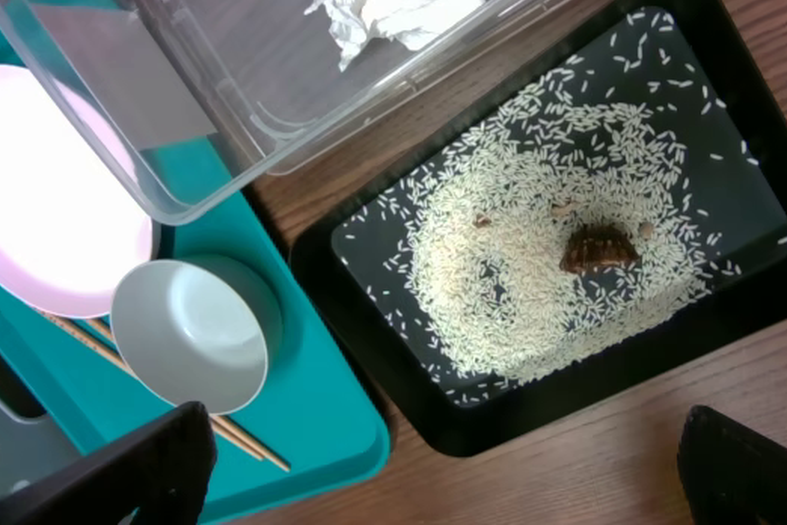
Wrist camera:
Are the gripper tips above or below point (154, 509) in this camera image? above
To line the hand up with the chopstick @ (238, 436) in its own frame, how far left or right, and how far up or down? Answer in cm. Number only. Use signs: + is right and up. -17.5, -24.2
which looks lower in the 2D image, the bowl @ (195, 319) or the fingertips the fingertips
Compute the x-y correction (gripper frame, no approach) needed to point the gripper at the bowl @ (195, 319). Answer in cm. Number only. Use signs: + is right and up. -19.6, -13.5
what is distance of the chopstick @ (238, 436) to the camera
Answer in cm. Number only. 41.2
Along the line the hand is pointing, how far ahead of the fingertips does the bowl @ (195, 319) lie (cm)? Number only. 25.1
